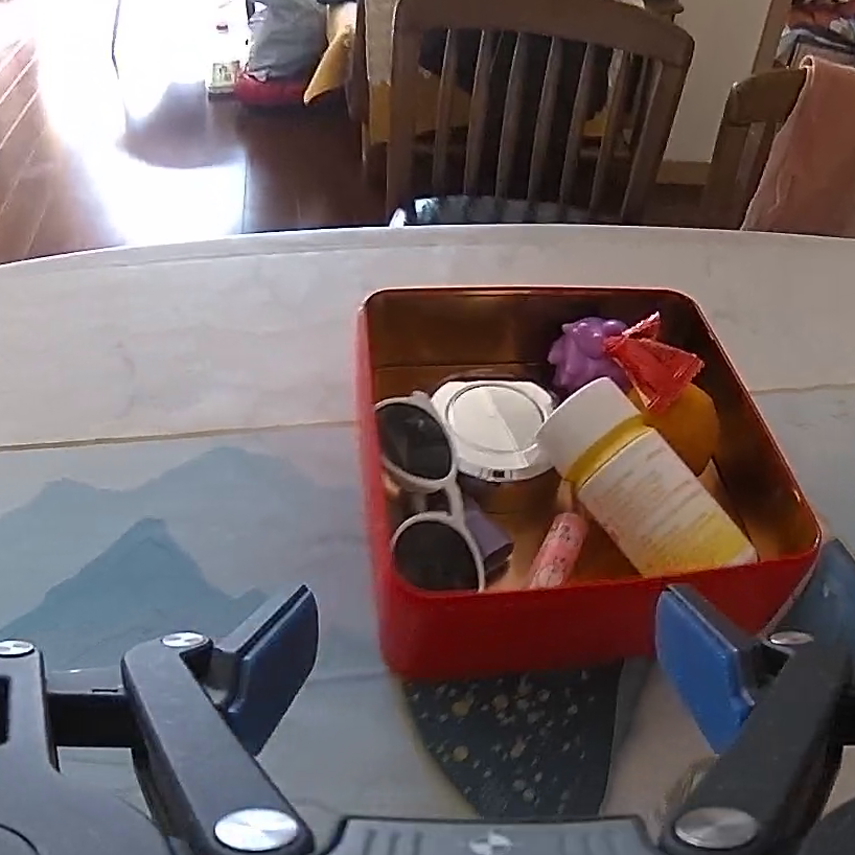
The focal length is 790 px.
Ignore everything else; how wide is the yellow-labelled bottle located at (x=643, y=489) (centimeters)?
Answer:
4.4
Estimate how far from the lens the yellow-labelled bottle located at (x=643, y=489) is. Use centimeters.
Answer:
31.5
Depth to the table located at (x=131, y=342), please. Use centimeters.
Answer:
42.6
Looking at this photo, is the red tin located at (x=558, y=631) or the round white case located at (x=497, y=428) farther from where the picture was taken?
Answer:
round white case
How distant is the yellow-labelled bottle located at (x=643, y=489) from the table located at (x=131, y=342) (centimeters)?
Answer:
30.4
